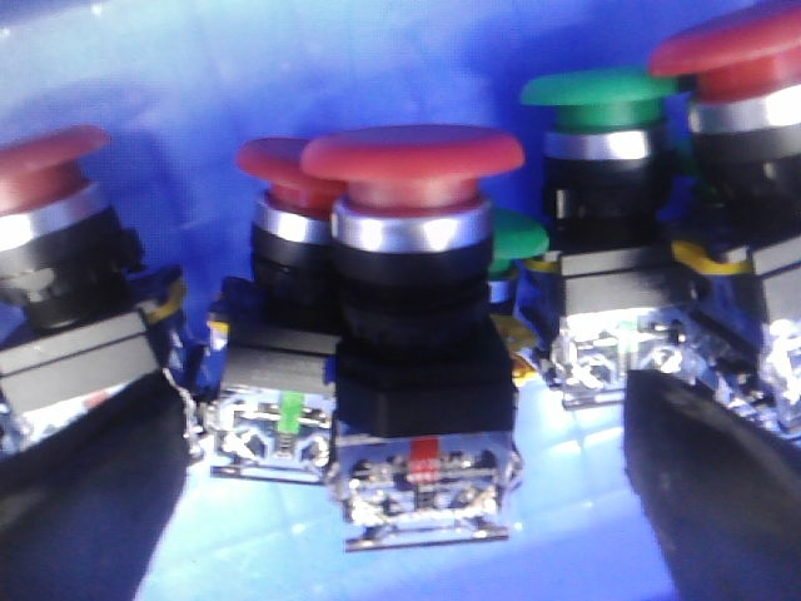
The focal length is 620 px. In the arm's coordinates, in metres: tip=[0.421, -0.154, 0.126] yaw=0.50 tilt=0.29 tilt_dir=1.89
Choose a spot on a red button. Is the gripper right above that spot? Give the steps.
Red button: at (411, 163)
Spot straight below the gripper: (399, 451)
Offset right in the picture ≈ -0.001 m
Offset up in the picture ≈ 0.052 m
Picture right, in the arm's axes = (cos(yaw), sin(yaw)) = (cos(0.50), sin(0.50)) = (0.878, 0.479)
Picture up, in the arm's axes = (-sin(yaw), cos(yaw)) = (-0.479, 0.878)
Move = offset right × picture right + offset up × picture up = -0.001 × (0.878, 0.479) + 0.052 × (-0.479, 0.878) = (-0.026, 0.045) m
New position = tip + move = (0.421, -0.154) + (-0.026, 0.045) = (0.395, -0.109) m
Length of the move = √((-0.026)² + 0.045²) = 0.052 m
Lined up (within 0.02 m)? 0.052 ≥ 0.02, so no
